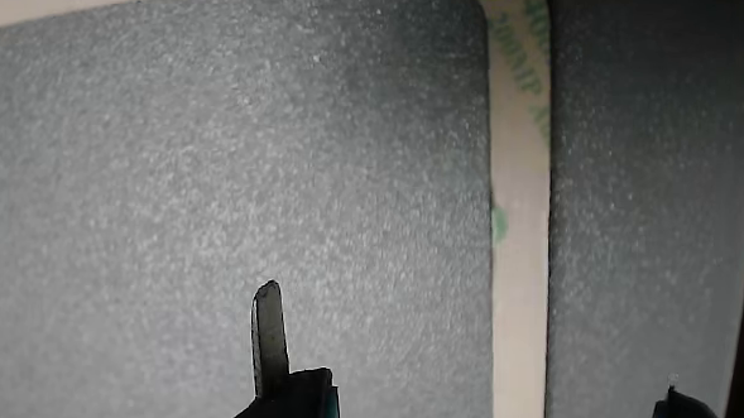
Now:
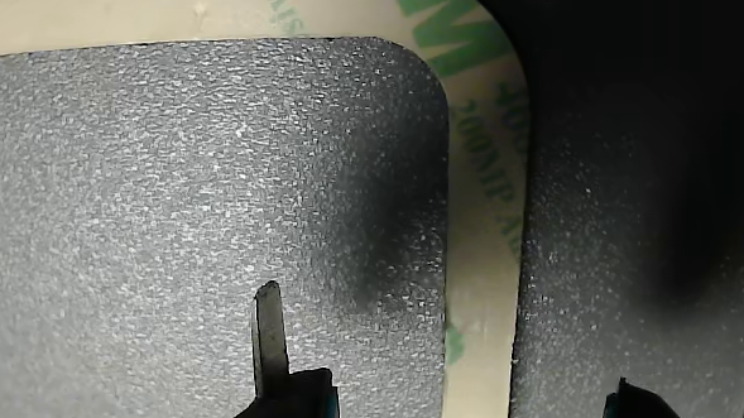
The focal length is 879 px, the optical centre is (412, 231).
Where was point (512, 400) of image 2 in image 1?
[550, 277]
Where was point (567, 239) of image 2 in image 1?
[585, 128]
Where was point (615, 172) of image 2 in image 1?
[618, 70]
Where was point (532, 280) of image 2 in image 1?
[559, 167]
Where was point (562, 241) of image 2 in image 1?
[581, 131]
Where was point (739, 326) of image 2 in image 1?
[731, 199]
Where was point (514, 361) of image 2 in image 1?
[550, 241]
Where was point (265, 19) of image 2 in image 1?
out of view
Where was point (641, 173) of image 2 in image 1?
[638, 69]
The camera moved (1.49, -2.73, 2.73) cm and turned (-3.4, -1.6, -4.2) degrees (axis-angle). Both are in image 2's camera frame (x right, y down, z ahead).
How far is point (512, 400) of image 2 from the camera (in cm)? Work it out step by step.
Same point in image 1: (550, 277)
Lens distortion: small
With the camera's turn undone = (550, 277) rotated by (3.4, 1.6, 4.2) degrees = (573, 236)
Disparity in y = 236 − 400 = -164 px
Pixels from centre = 236 − 231 = 5 px
Depth = (focal length × move down − pixels from centre × move ahead) / disparity = (879 × (-2.73) − 5 × 2.73) / (-164) = (-2399.67 − 13.65) / (-164) = -2413.32 / (-164) = 14.7 cm
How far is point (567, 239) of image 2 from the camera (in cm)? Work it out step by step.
Same point in image 1: (585, 128)
Lens distortion: small
With the camera's turn undone = (585, 128) rotated by (3.4, 1.6, 4.2) degrees = (621, 88)
Disparity in y = 88 − 239 = -151 px
Pixels from centre = 88 − 231 = -143 px
Depth = (focal length × move down − pixels from centre × move ahead) / disparity = (879 × (-2.73) − (-143) × 2.73) / (-151) = (-2399.67 − (-390.39)) / (-151) = -2009.28 / (-151) = 13.3 cm
